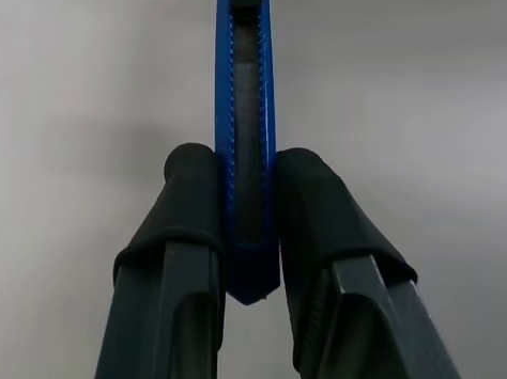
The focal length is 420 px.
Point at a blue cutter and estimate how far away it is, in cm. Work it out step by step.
Position in the image: (244, 79)
Edge pixels: (215, 104), (272, 102)
Size in pixels = √((272 - 215)² + (104 - 102)²) = 57 px
Real size ≈ 1.3 cm
Depth = focal length · real size / size in pixels = 420 · 1.3 / 57 = 9.6 cm
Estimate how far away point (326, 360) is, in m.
0.066
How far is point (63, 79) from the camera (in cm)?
15.4
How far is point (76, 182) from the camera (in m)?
0.132
